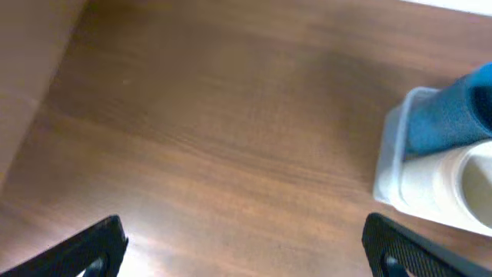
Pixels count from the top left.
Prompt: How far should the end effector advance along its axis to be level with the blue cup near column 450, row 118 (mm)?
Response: 194

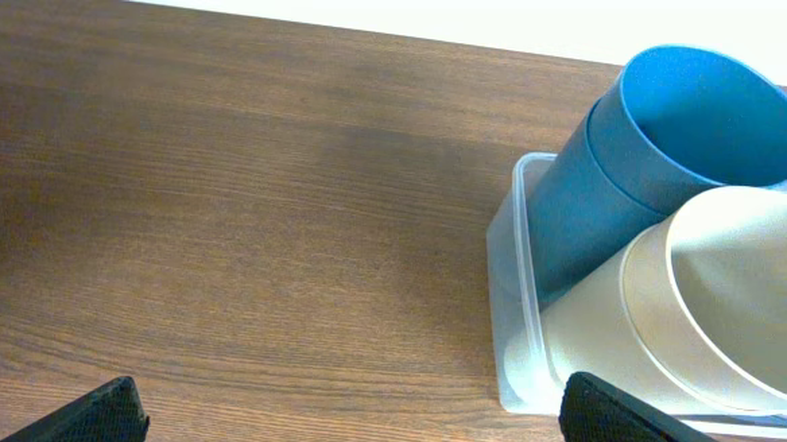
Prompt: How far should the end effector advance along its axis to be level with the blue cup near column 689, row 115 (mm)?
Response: 193

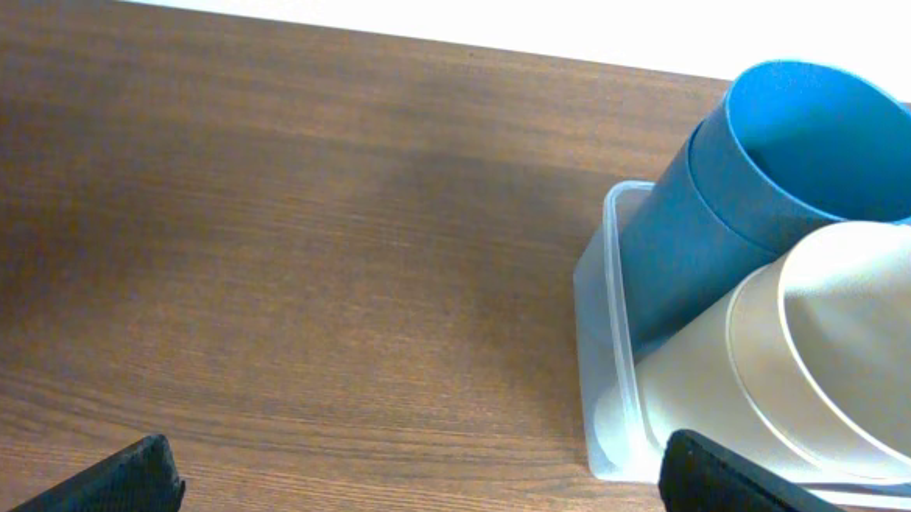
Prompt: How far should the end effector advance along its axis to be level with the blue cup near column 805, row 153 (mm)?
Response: 197

